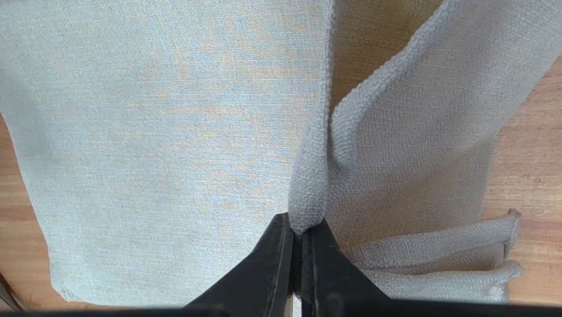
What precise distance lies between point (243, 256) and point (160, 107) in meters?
0.116

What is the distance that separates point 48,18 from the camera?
1.005 feet

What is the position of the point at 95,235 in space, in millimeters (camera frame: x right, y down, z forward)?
(-147, 61, 366)

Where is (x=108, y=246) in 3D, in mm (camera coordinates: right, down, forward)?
(-137, 70, 365)

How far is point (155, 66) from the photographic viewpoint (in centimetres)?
29.1

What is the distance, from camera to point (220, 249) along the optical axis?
32.6cm

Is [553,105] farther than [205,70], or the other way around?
[205,70]

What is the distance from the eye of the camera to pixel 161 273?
356 millimetres

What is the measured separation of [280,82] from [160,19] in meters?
0.083

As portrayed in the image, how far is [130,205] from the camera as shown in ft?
1.118

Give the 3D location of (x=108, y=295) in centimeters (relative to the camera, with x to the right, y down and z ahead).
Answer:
(-14.5, 11.5, 38.7)

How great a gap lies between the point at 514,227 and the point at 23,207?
36.9cm

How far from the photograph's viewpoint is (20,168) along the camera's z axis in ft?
1.204

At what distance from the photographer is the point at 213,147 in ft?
0.978

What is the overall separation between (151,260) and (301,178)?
25.2 centimetres

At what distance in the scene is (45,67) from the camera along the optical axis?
1.057 feet

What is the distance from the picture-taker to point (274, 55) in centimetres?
26.2

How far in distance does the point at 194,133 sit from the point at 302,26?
10.0 cm

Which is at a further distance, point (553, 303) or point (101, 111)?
point (101, 111)

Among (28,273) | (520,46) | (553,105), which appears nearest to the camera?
(520,46)

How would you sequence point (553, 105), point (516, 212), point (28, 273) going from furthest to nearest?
point (28, 273) > point (516, 212) > point (553, 105)

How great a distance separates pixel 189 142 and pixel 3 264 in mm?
250

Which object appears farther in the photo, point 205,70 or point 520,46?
point 205,70
